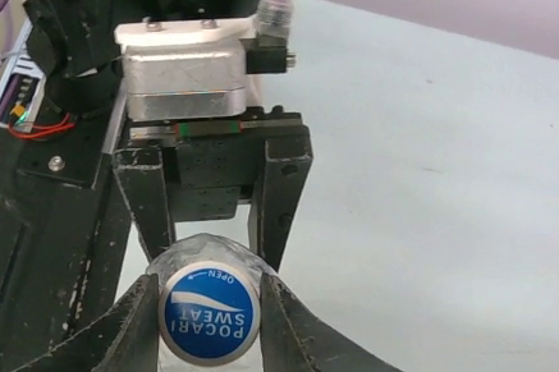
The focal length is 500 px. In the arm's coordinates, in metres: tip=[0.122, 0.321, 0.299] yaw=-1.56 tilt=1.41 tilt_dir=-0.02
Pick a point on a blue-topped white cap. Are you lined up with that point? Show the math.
Blue-topped white cap: at (210, 301)
Where the gripper would land if lowered vertically: (210, 284)
Gap right in the picture: about -0.002 m
Gap up in the picture: about -0.008 m
Picture right, in the arm's axes = (cos(yaw), sin(yaw)) = (cos(-1.56), sin(-1.56)) = (0.011, -1.000)
Picture up, in the arm's axes = (-sin(yaw), cos(yaw)) = (1.000, 0.011)
Move = gap right * picture right + gap up * picture up = -0.002 * (0.011, -1.000) + (-0.008) * (1.000, 0.011) = (-0.008, 0.002) m
Goal = tip + move = (0.122, 0.321) + (-0.008, 0.002) = (0.114, 0.323) m
Distance to move = sqrt((-0.008)^2 + 0.002^2) = 0.008 m
Lined up (within 0.02 m)? 0.008 < 0.02, so yes
